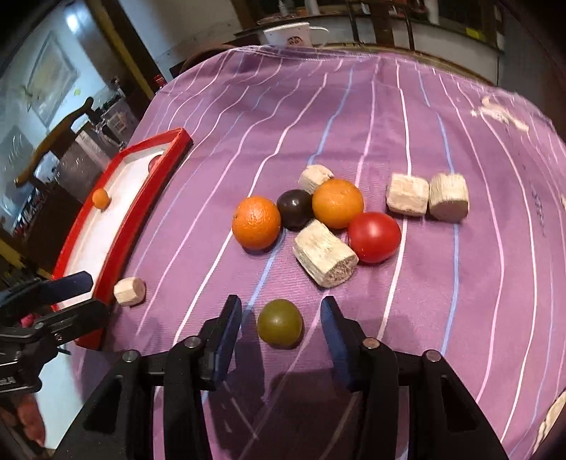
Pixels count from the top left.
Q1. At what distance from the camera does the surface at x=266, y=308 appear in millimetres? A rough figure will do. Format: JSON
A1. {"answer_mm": 115}

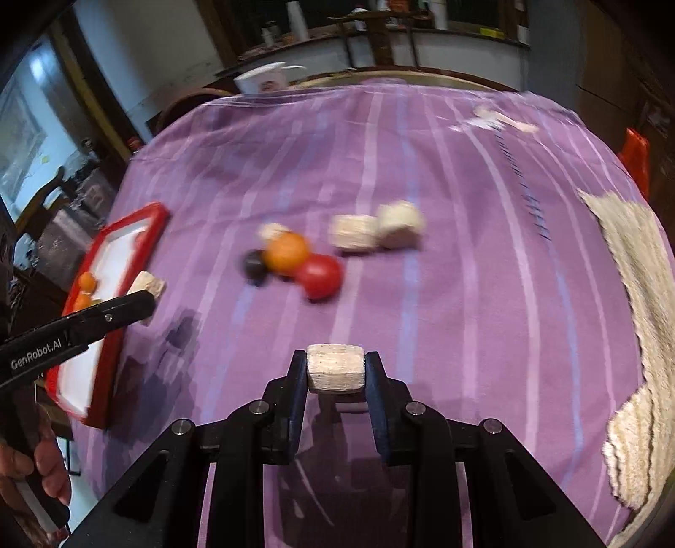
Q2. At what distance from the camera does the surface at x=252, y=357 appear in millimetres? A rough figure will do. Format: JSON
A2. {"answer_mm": 174}

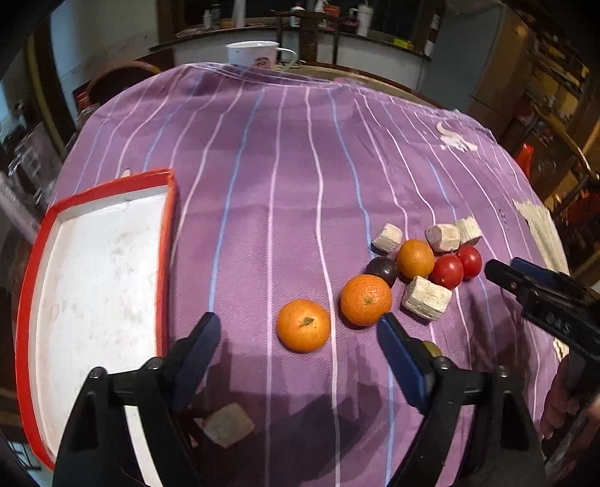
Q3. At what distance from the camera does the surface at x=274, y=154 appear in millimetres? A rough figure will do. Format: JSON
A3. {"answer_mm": 247}

